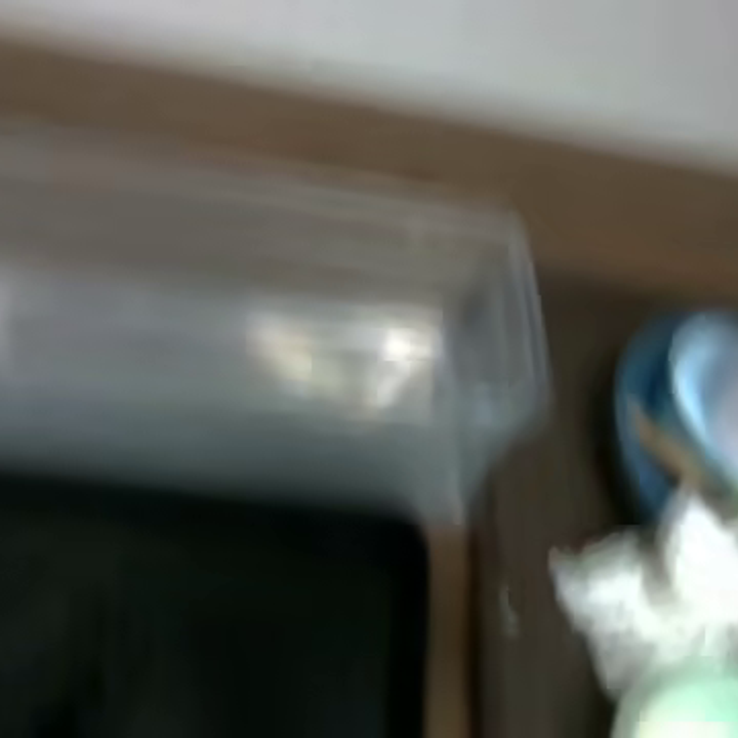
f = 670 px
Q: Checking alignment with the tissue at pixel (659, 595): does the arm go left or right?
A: right
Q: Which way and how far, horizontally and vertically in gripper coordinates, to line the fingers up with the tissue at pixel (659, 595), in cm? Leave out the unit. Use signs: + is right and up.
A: (10.5, -17.4)
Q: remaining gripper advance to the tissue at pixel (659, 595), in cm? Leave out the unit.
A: 17.8
